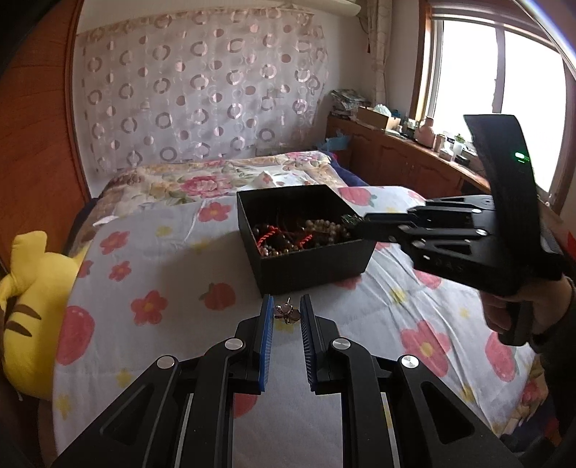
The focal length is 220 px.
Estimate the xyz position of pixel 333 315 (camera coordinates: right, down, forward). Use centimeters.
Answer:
(4.5, 7.9, 20.7)

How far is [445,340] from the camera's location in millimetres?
177

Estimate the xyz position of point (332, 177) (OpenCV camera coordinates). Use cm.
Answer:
(24.5, -31.6, 119.4)

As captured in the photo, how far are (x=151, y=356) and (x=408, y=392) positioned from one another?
0.198 m

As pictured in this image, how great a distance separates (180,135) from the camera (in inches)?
65.57

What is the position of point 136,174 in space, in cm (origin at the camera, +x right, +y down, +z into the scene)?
(-83.4, -34.2, 99.7)

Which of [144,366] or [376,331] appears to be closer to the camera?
[144,366]

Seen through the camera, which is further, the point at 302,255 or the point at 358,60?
the point at 358,60

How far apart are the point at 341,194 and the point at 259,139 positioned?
1822 mm

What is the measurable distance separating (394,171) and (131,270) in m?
1.717

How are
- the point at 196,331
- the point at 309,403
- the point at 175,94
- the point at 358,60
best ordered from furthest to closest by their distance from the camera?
the point at 358,60, the point at 175,94, the point at 196,331, the point at 309,403

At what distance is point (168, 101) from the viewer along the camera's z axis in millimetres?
1439

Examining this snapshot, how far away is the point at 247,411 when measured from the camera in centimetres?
12.6

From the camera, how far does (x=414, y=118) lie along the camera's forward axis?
158.0 cm

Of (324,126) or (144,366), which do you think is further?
(324,126)

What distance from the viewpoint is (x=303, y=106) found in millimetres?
1914

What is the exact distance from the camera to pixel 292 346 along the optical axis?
17.7 cm

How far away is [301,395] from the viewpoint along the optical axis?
141 mm

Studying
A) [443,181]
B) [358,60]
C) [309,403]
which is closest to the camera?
[309,403]

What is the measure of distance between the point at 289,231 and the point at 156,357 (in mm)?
224

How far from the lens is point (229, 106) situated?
66.87 inches

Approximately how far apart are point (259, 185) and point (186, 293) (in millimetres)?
856

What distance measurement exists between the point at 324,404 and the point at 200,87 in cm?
208.1
